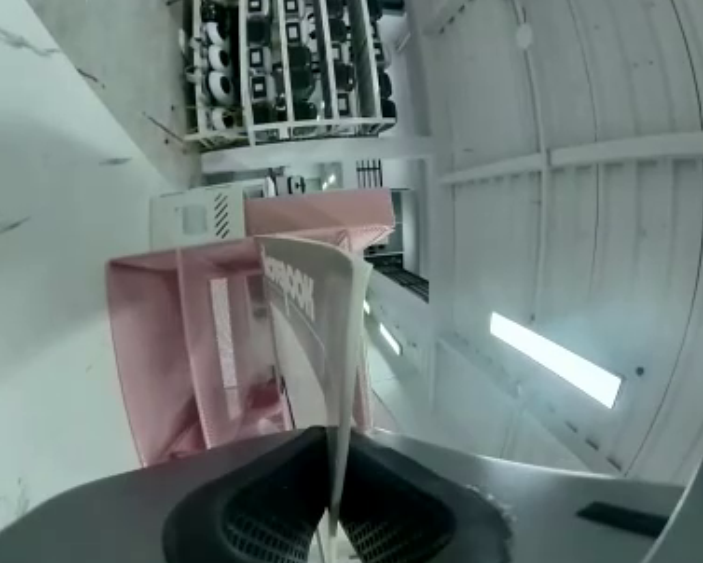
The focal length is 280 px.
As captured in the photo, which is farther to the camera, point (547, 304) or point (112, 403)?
point (547, 304)

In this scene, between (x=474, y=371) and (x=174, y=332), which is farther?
(x=474, y=371)

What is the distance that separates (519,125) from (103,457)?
298.0 centimetres

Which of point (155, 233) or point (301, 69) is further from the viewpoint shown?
point (301, 69)

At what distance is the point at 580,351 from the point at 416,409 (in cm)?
266.8

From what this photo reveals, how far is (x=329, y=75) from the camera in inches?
95.16

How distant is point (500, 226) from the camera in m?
2.62

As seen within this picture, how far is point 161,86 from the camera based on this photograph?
5.339 ft

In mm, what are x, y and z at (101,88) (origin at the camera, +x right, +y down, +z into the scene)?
(-1263, -1024, 964)

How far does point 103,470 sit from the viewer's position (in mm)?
158

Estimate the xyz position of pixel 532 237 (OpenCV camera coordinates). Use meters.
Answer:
(1.565, -0.381, 2.235)

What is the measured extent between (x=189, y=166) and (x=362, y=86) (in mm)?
1925

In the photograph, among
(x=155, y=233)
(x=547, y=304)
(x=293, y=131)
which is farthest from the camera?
(x=293, y=131)

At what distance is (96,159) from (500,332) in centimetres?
250.9

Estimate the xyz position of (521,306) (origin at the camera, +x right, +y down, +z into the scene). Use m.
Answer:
(1.583, 0.227, 2.441)

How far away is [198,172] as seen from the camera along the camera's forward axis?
246.4cm

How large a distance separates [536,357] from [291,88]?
307.7 cm

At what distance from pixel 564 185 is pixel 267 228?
2355 mm

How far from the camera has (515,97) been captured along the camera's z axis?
2060 millimetres

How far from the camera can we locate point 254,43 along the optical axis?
2.26 m

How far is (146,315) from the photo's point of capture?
0.28 m

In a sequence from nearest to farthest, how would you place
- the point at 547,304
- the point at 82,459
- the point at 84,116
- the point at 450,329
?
the point at 82,459, the point at 84,116, the point at 547,304, the point at 450,329

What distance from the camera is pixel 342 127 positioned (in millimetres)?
2751
